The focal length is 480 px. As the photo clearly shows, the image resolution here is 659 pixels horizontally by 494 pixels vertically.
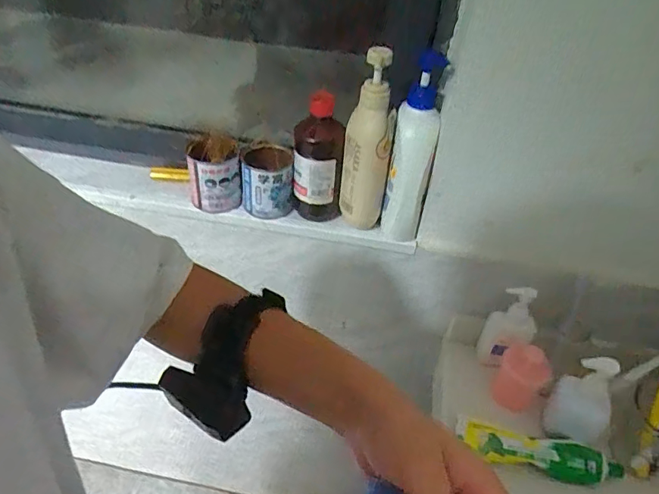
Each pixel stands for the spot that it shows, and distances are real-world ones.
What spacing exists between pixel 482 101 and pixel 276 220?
1.039 ft

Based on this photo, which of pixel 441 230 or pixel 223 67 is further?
pixel 223 67

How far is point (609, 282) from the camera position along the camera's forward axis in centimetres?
65.5

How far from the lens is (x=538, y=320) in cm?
67.4

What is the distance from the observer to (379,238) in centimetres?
68.4

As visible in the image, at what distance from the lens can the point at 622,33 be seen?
0.41 m

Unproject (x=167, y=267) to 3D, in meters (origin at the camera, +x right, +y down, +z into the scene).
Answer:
(-0.125, 0.016, 0.372)

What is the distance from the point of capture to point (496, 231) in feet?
2.15

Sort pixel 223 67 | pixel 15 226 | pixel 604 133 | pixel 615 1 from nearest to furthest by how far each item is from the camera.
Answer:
1. pixel 15 226
2. pixel 615 1
3. pixel 604 133
4. pixel 223 67

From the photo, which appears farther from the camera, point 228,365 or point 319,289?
point 319,289

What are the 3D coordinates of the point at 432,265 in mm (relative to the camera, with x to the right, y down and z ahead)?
(148, 27, 689)

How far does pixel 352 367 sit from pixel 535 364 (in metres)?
0.41

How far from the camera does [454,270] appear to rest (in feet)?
2.26

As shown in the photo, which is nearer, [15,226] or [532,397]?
[15,226]

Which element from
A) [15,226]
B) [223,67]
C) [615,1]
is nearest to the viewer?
[15,226]

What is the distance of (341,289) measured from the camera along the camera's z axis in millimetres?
742

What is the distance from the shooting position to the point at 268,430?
101.1 centimetres

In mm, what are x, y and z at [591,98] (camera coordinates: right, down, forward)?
(280, -158, 514)

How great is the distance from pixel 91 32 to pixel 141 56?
0.681 feet

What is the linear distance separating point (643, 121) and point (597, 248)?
7.17 inches

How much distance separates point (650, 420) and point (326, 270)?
0.46 meters

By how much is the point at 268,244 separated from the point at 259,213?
5.7cm

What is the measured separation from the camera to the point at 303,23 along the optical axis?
1.04 meters
